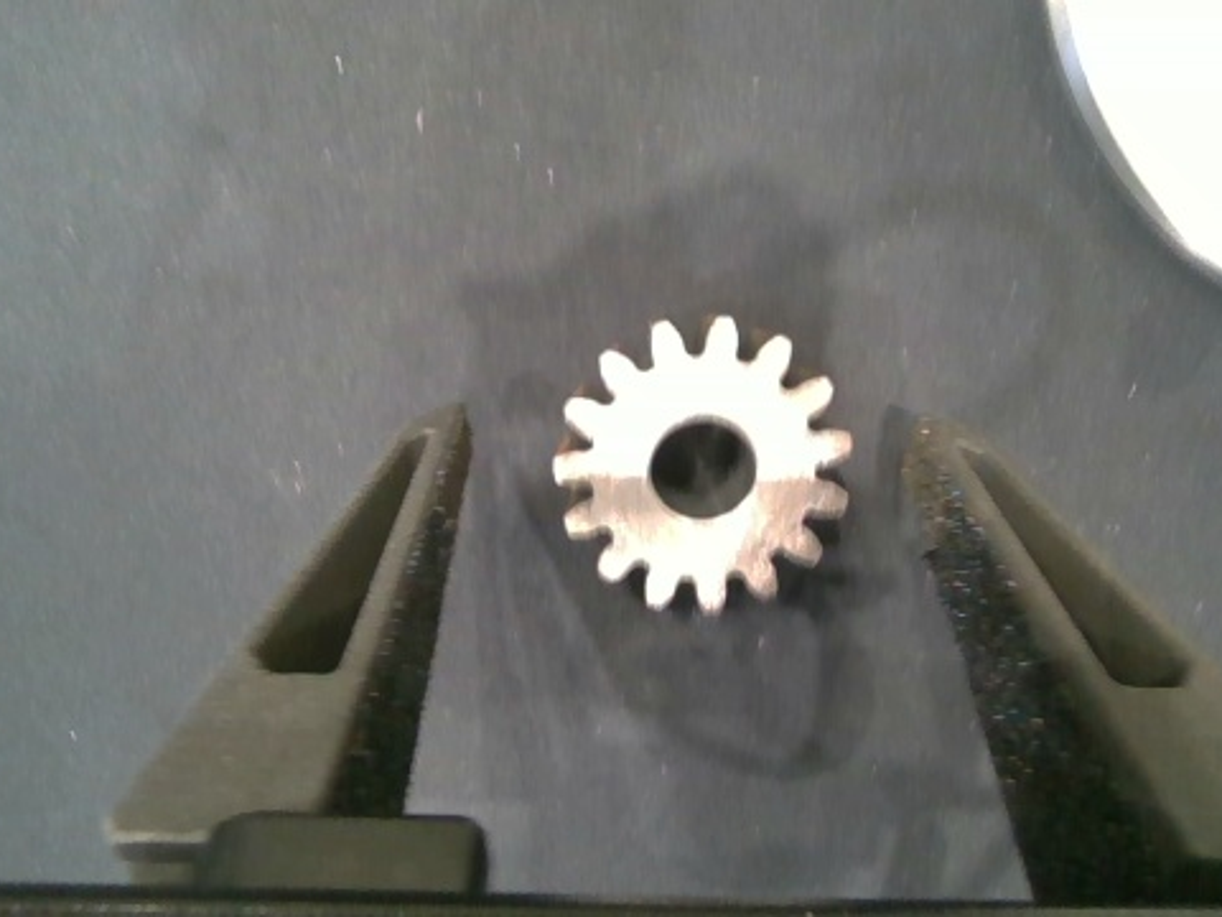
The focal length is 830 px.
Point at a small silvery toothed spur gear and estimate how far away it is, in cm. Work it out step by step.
Position in the image: (696, 480)
Edge pixels: (691, 583), (713, 319)
Size in the image = sqrt((713 - 691)^2 + (583 - 319)^2) = 265 px
Physical size: about 3.8 cm
Depth = focal length * physical size / size in the image = 830 * 3.8 / 265 = 11.9 cm
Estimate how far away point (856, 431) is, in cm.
14.0
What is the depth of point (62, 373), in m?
0.14
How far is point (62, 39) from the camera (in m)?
0.13
